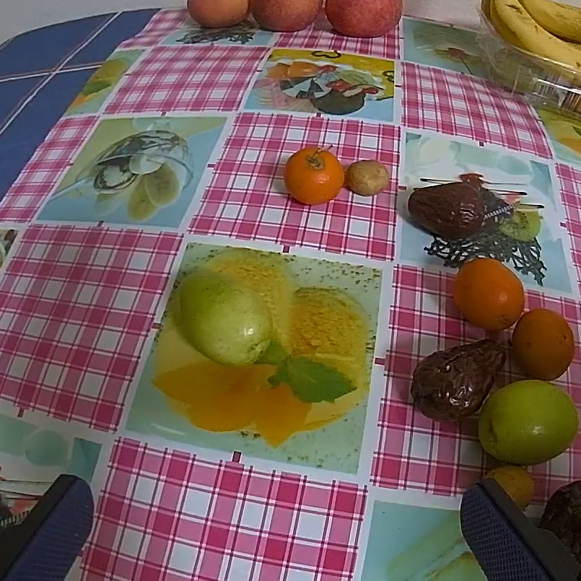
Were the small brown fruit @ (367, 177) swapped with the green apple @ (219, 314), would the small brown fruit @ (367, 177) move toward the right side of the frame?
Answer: No
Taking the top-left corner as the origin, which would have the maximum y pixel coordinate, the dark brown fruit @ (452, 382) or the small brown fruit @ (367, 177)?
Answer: The dark brown fruit
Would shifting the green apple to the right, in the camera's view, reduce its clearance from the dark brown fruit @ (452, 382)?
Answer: Yes
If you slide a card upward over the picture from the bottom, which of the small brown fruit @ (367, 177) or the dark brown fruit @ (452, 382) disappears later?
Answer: The small brown fruit
